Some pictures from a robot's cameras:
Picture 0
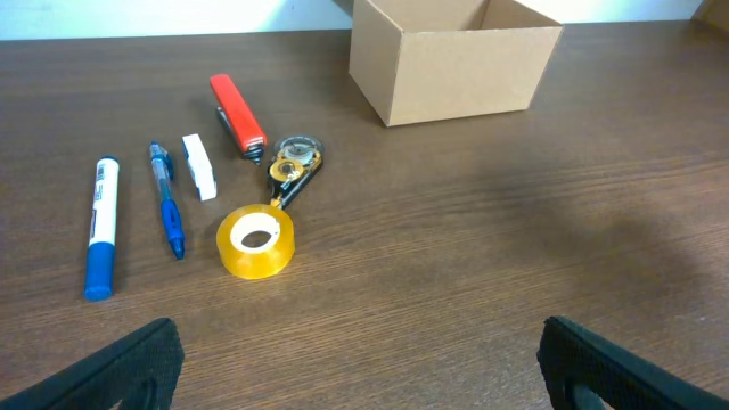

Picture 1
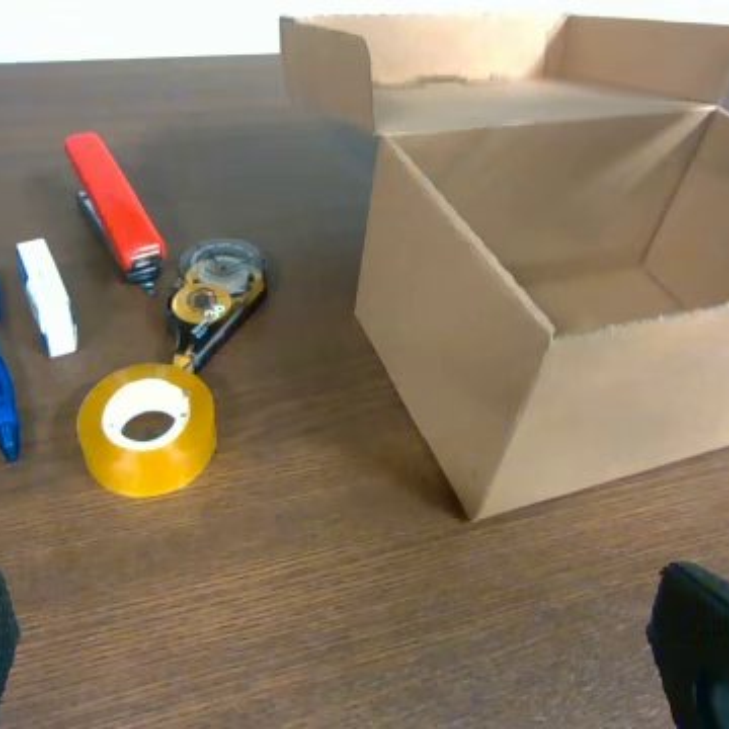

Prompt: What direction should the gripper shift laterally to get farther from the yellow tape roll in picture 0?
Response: Right

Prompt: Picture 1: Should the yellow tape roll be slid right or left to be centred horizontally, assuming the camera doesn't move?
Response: Right

